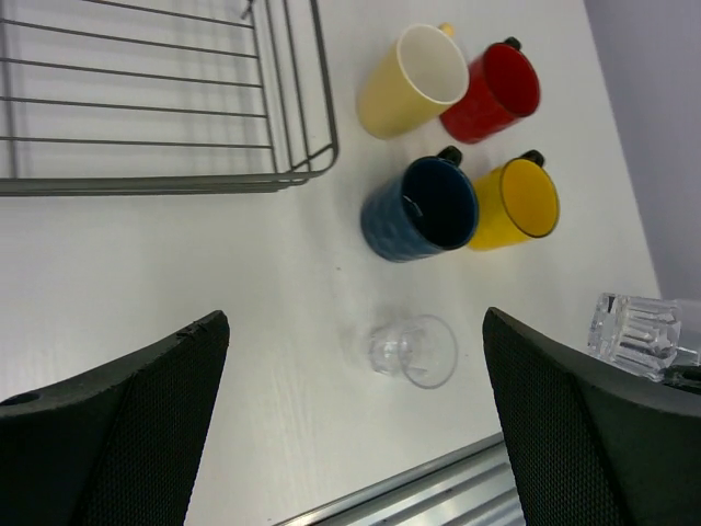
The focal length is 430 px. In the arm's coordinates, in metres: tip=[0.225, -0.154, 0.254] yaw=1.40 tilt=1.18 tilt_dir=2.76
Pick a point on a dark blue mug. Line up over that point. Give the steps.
Dark blue mug: at (439, 221)
Going straight down, the gripper lands at: (224, 351)
Offset right in the picture ≈ 0.202 m
Offset up in the picture ≈ 0.133 m
Picture right, in the arm's axes = (cos(yaw), sin(yaw)) = (cos(1.40), sin(1.40)) = (0.170, 0.985)
Picture up, in the arm's axes = (-sin(yaw), cos(yaw)) = (-0.985, 0.170)
Move = offset right · picture right + offset up · picture up = 0.202 · (0.170, 0.985) + 0.133 · (-0.985, 0.170) = (-0.097, 0.222) m
Goal = tip + move = (0.225, -0.154) + (-0.097, 0.222) = (0.128, 0.068) m
Length of the move = √((-0.097)² + 0.222²) = 0.242 m
Lined up before moving (within 0.02 m)? 0.242 ≥ 0.02, so no
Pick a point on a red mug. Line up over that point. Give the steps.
Red mug: at (500, 110)
Going straight down, the gripper lands at: (224, 351)
Offset right in the picture ≈ 0.256 m
Offset up in the picture ≈ 0.255 m
Picture right, in the arm's axes = (cos(yaw), sin(yaw)) = (cos(1.40), sin(1.40)) = (0.170, 0.985)
Picture up, in the arm's axes = (-sin(yaw), cos(yaw)) = (-0.985, 0.170)
Move = offset right · picture right + offset up · picture up = 0.256 · (0.170, 0.985) + 0.255 · (-0.985, 0.170) = (-0.208, 0.296) m
Goal = tip + move = (0.225, -0.154) + (-0.208, 0.296) = (0.017, 0.142) m
Length of the move = √((-0.208)² + 0.296²) = 0.362 m
Lined up before moving (within 0.02 m)? 0.362 ≥ 0.02, so no
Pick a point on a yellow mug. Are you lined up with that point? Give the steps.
Yellow mug: at (400, 77)
Going straight down, the gripper lands at: (224, 351)
Offset right in the picture ≈ 0.119 m
Offset up in the picture ≈ 0.238 m
Picture right, in the arm's axes = (cos(yaw), sin(yaw)) = (cos(1.40), sin(1.40)) = (0.170, 0.985)
Picture up, in the arm's axes = (-sin(yaw), cos(yaw)) = (-0.985, 0.170)
Move = offset right · picture right + offset up · picture up = 0.119 · (0.170, 0.985) + 0.238 · (-0.985, 0.170) = (-0.214, 0.158) m
Goal = tip + move = (0.225, -0.154) + (-0.214, 0.158) = (0.011, 0.004) m
Length of the move = √((-0.214)² + 0.158²) = 0.266 m
Lined up (within 0.02 m)? 0.266 ≥ 0.02, so no
